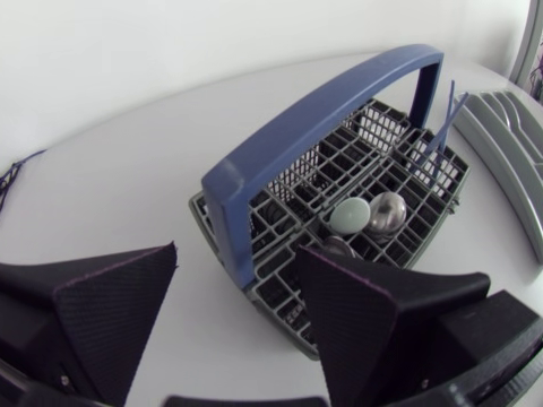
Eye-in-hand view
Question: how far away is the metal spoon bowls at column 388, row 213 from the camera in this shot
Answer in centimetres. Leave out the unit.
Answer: 15.8

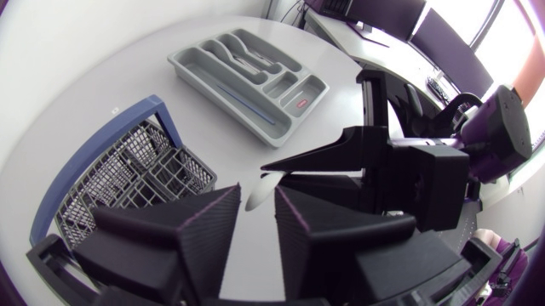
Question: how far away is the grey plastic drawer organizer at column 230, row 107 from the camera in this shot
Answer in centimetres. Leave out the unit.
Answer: 37.8

